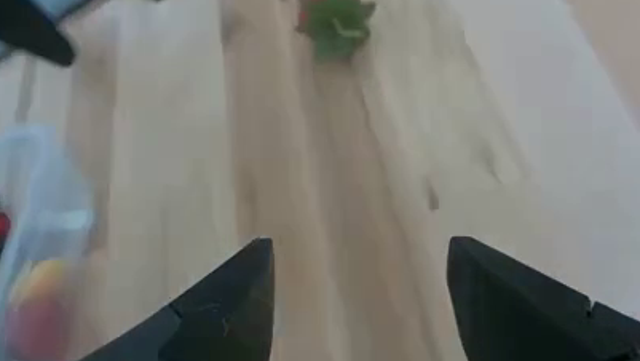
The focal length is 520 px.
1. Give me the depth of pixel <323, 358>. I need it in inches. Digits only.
8.2
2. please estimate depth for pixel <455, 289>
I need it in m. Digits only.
0.101
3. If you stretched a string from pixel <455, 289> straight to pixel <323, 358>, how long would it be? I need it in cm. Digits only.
12.0
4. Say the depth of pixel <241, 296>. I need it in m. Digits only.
0.077
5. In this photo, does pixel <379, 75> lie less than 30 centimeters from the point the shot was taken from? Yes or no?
Yes.
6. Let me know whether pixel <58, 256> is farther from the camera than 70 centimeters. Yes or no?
No.
